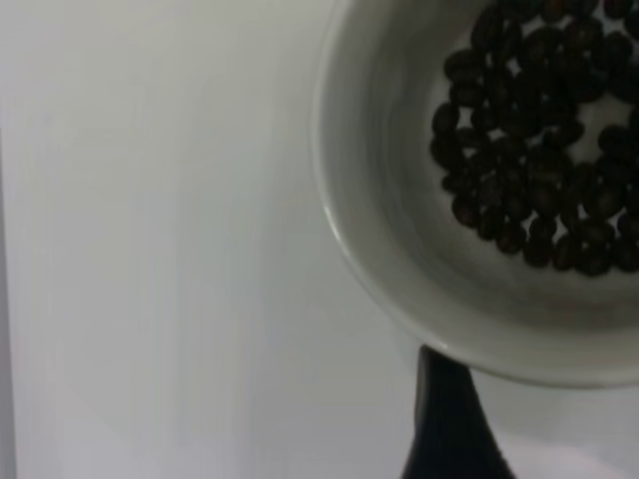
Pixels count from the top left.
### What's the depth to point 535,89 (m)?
0.158 m.

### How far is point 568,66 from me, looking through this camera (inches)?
6.1 in.

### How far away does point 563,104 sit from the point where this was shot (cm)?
15.7 cm.

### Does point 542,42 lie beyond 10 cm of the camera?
Yes.

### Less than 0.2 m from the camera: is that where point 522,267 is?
Yes.

